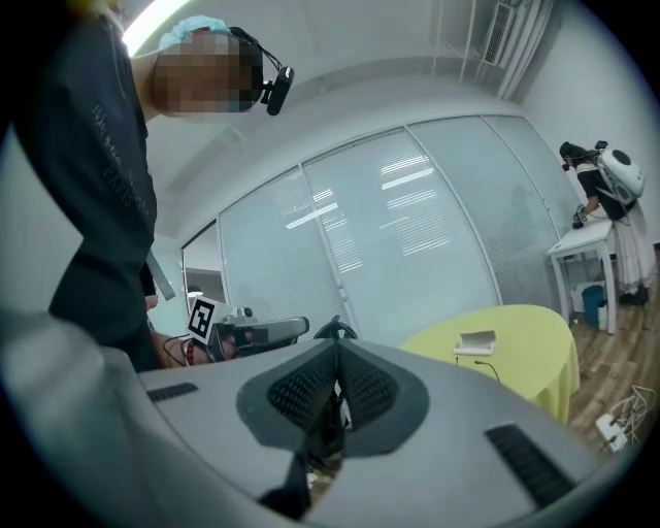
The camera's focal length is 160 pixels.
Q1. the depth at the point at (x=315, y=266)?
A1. about 113.3 cm

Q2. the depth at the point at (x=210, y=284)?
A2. about 160.4 cm

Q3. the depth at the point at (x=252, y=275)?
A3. about 125.0 cm

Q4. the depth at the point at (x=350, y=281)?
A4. about 106.8 cm

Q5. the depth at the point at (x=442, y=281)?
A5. about 93.7 cm

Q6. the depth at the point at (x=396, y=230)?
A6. about 104.5 cm

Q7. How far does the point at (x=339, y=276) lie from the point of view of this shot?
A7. about 108.4 cm

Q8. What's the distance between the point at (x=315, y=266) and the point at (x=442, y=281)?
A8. about 91.2 cm

